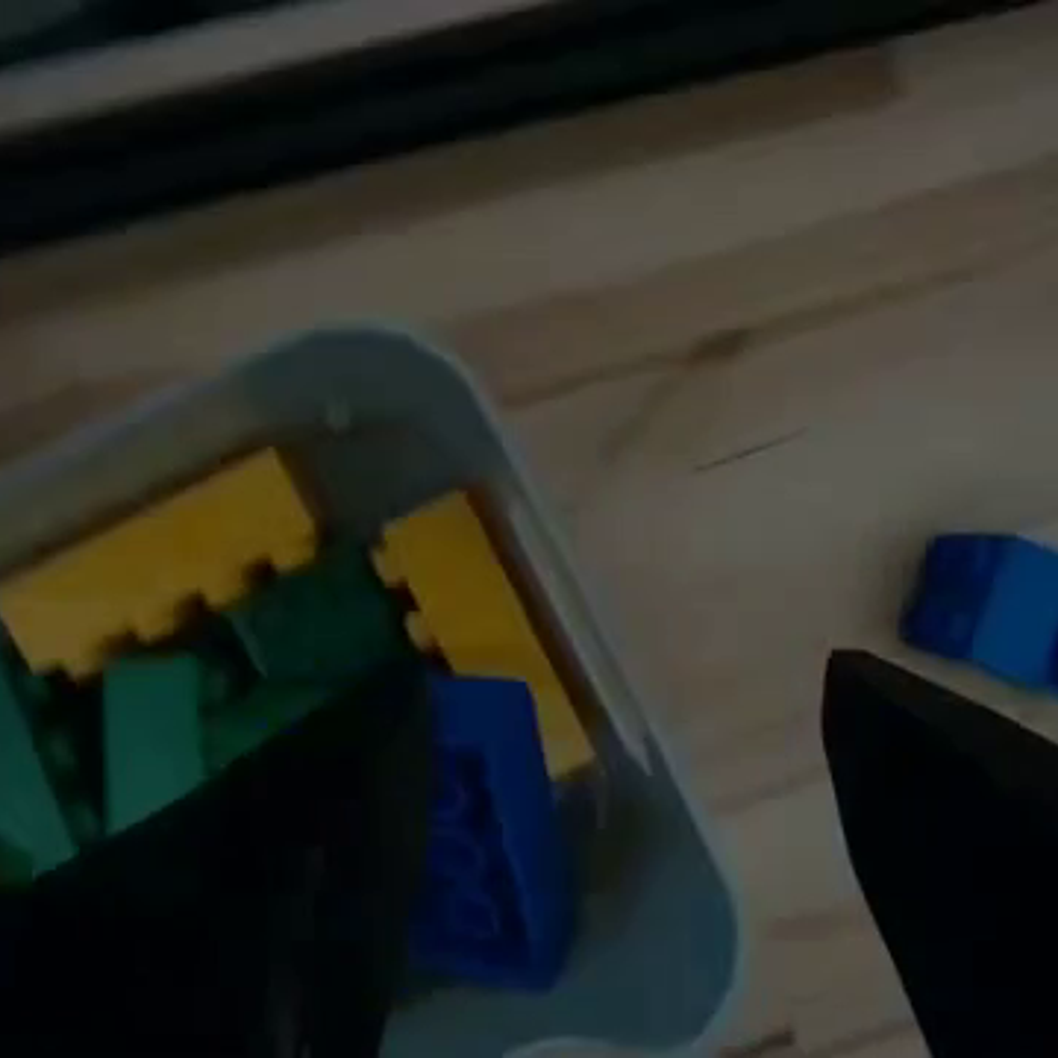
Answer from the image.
Suppose a hand passes sideways just in front of the lens, blocking the yellow block at <110, 592> earlier than the yellow brick at <436, 556>. From which side, left or right, did it enter? Answer: left
If a bug swapped left and right in a detector, which object would it wrongly call the left one, the yellow brick at <436, 556> or the yellow block at <110, 592>? Answer: the yellow brick
